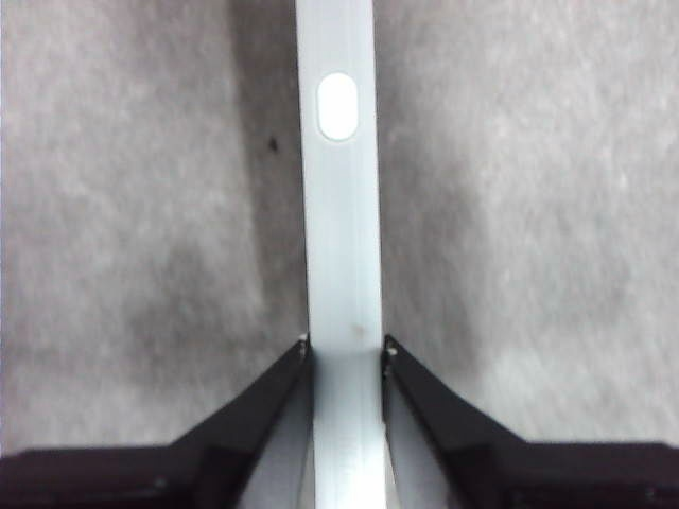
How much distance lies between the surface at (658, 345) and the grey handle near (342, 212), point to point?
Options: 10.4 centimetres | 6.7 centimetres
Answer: 10.4 centimetres
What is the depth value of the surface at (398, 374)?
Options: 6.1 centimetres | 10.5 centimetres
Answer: 10.5 centimetres
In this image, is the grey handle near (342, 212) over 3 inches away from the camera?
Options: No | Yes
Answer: Yes
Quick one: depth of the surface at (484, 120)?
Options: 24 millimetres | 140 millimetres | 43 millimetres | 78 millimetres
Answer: 140 millimetres
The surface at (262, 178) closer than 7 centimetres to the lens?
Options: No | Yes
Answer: No
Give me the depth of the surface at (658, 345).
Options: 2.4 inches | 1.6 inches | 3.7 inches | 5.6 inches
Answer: 5.6 inches
